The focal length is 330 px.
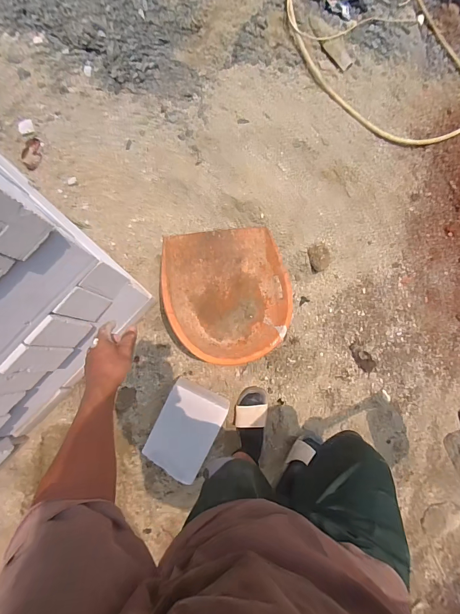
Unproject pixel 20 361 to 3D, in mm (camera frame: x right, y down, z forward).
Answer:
(-452, 118, 711)

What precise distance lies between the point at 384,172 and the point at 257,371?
975 millimetres

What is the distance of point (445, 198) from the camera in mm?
1362

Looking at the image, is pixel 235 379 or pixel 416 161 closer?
pixel 235 379

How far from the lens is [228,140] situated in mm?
1199

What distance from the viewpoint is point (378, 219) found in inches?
53.08

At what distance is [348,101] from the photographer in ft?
4.447

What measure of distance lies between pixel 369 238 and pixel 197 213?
0.693 metres

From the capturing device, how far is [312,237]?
4.164 ft

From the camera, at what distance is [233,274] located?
1.145 metres

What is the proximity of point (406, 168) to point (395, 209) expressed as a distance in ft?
0.641

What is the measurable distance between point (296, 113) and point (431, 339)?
1025 millimetres

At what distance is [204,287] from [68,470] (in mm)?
797

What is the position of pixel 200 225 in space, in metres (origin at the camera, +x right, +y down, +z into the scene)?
(-0.109, -0.306, 1.235)

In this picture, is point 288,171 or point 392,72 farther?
point 392,72

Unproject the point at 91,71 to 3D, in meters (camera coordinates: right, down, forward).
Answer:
(-0.550, -0.932, 1.304)

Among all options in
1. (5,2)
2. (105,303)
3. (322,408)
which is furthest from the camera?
(5,2)

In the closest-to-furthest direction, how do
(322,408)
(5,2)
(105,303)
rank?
(105,303)
(322,408)
(5,2)

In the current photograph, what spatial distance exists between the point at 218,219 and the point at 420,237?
0.840 metres

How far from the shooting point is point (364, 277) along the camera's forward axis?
1298mm

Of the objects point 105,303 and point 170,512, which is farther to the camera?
point 170,512

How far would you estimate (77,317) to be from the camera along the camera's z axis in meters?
0.788

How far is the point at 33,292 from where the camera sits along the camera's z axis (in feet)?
2.013
